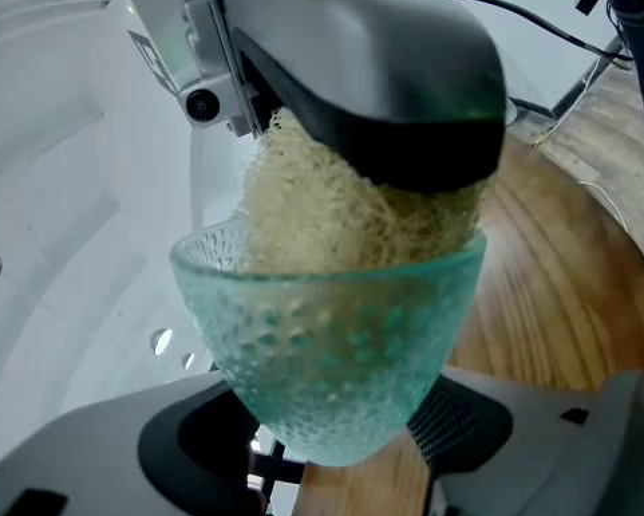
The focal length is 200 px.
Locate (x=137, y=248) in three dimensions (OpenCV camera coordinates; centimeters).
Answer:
(-330.8, -20.7, 290.6)

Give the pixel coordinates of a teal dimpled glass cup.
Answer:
(331,346)

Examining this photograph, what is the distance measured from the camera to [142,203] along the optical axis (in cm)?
211.6

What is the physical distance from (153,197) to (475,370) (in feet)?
10.007

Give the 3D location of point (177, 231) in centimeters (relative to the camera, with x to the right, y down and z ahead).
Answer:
(-199.3, -38.8, 245.8)

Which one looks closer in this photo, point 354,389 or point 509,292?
point 354,389

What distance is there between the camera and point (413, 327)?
0.138ft

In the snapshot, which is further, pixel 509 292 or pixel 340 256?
pixel 509 292

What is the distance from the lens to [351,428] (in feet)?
0.174

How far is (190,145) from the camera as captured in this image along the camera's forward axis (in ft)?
5.036

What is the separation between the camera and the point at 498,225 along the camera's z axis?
9.35 inches

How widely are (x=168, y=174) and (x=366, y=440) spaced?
2.574 metres

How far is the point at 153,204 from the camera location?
2.116 m

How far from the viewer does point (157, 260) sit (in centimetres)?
306.9

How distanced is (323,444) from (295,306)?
6.1 cm

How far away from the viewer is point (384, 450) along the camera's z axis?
212 millimetres

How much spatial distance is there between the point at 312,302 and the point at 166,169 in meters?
2.521

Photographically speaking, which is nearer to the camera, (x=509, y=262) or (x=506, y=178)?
(x=509, y=262)
